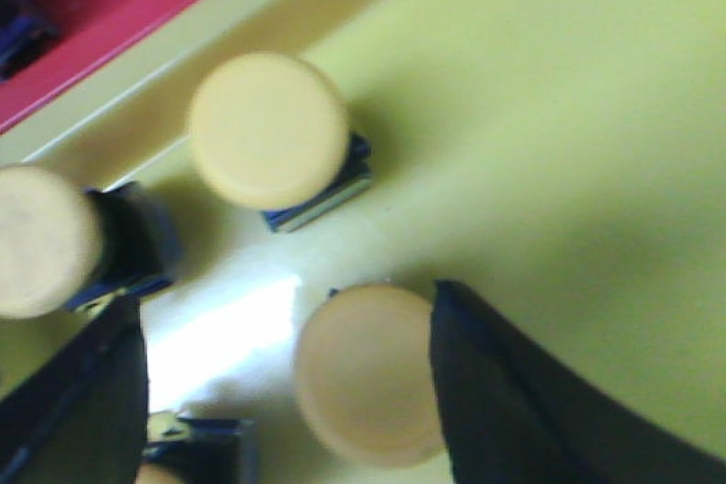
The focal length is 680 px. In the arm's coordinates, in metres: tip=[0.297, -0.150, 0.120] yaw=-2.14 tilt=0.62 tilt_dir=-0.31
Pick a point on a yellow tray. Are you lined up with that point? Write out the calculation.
Yellow tray: at (510, 6)
Where the gripper would land if lowered straight down: (325, 337)
Error right in the image ≈ 0.057 m
Error up in the image ≈ 0.106 m
Image right, in the arm's axes = (cos(yaw), sin(yaw)) = (cos(-2.14), sin(-2.14)) = (-0.539, -0.842)
Image up, in the arm's axes = (-sin(yaw), cos(yaw)) = (0.842, -0.539)
Move = error right · image right + error up · image up = 0.057 · (-0.539, -0.842) + 0.106 · (0.842, -0.539) = (0.059, -0.105) m
Goal = tip + move = (0.297, -0.150) + (0.059, -0.105) = (0.356, -0.255) m
Distance to move = √(0.059² + (-0.105)²) = 0.120 m
Lined up (within 0.02 m)? 0.120 ≥ 0.02, so no
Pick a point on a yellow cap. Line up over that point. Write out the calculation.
Yellow cap: at (268, 124)
Where the gripper would land if lowered straight down: (325, 337)
Error right in the image ≈ -0.011 m
Error up in the image ≈ 0.047 m
Image right, in the arm's axes = (cos(yaw), sin(yaw)) = (cos(-2.14), sin(-2.14)) = (-0.539, -0.842)
Image up, in the arm's axes = (-sin(yaw), cos(yaw)) = (0.842, -0.539)
Move = error right · image right + error up · image up = -0.011 · (-0.539, -0.842) + 0.047 · (0.842, -0.539) = (0.046, -0.016) m
Goal = tip + move = (0.297, -0.150) + (0.046, -0.016) = (0.343, -0.166) m
Distance to move = √(0.046² + (-0.016)²) = 0.049 m
Already lined up (within 0.02 m)? 0.049 ≥ 0.02, so no
